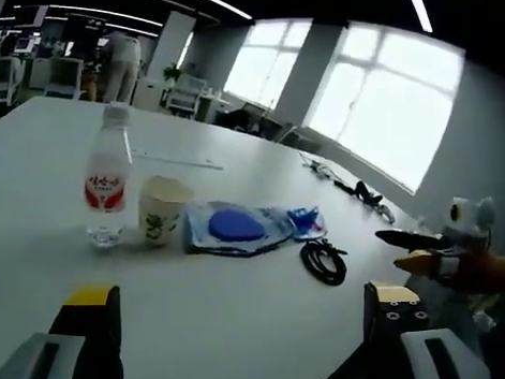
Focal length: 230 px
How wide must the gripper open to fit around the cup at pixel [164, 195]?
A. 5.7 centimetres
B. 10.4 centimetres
A.
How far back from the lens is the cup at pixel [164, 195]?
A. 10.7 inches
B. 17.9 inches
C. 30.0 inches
A.
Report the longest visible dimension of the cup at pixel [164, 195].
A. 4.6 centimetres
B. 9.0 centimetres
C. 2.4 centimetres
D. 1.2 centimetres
B.
